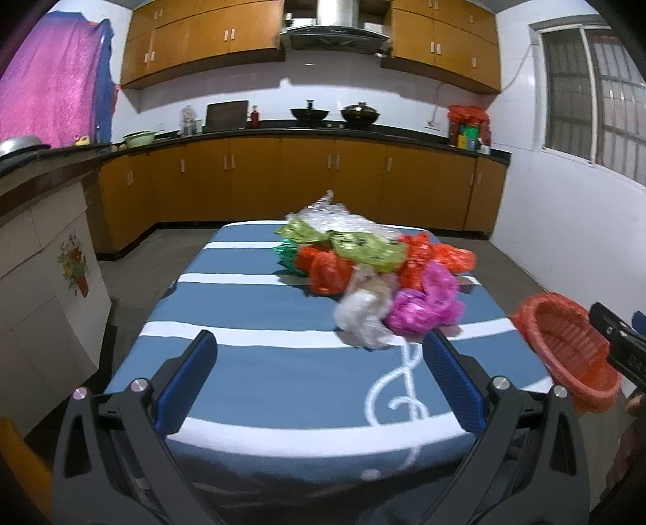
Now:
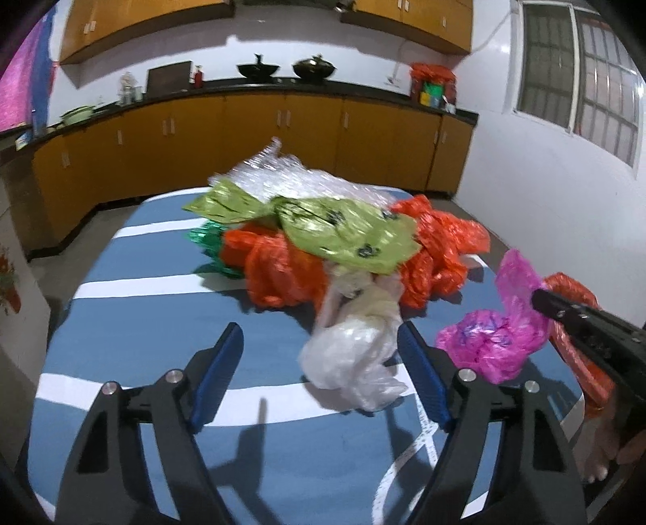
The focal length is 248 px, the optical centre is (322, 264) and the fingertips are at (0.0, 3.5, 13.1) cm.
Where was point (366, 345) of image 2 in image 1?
[366, 302]
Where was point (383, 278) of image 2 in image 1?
[384, 275]
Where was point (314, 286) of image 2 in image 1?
[348, 279]
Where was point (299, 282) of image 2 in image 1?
[340, 278]
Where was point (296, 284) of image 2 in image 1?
[338, 279]
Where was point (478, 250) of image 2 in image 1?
[465, 269]
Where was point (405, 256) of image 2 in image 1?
[395, 261]
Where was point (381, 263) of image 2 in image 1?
[381, 264]
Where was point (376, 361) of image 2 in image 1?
[374, 315]
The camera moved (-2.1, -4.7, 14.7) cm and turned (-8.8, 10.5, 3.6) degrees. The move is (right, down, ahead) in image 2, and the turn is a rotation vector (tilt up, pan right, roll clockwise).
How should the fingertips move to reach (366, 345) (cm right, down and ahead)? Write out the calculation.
In image 1: (366, 302)
Lens distortion: small
Corrected for the turn = (366, 302) rotated by (8.8, -10.5, -3.6) degrees = (321, 262)
Disparity in y = 262 - 345 = -83 px
Pixels from centre = 262 - 264 = -2 px
Depth = (focal length * move down - pixels from centre * move ahead) / disparity = (248 * (-4.7) - (-2) * 14.7) / (-83) = (-1165.6 - (-29.4)) / (-83) = -1136.2 / (-83) = 13.7 cm
Right of the camera ≈ 2.6 cm
Down from the camera ≈ 4.7 cm
Offset = (right, down, depth) - fingertips = (2.6, 4.7, 13.7) - (0.0, 3.5, 13.1) = (2.6, 1.2, 0.6) cm
Would the fingertips close on that exact spot? maybe
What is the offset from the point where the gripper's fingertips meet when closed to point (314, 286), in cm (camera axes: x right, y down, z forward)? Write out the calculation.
In image 1: (348, 279)
Lens distortion: small
Corrected for the turn = (348, 279) rotated by (8.8, -10.5, -3.6) degrees = (302, 241)
Disparity in y = 241 - 286 = -45 px
Pixels from centre = 241 - 264 = -23 px
Depth = (focal length * move down - pixels from centre * move ahead) / disparity = (248 * (-4.7) - (-23) * 14.7) / (-45) = (-1165.6 - (-338.1)) / (-45) = -827.5 / (-45) = 18.4 cm
Right of the camera = (x - centre x) * depth / focal length = (314 - 322) * 18.4 / 248 = -0.6 cm
Down from the camera = (y - centre y) * depth / focal length = (286 - 264) * 18.4 / 248 = 1.6 cm
Offset = (right, down, depth) - fingertips = (-0.6, 1.6, 18.4) - (0.0, 3.5, 13.1) = (-0.6, -1.9, 5.3) cm
Would the fingertips close on that exact spot? no
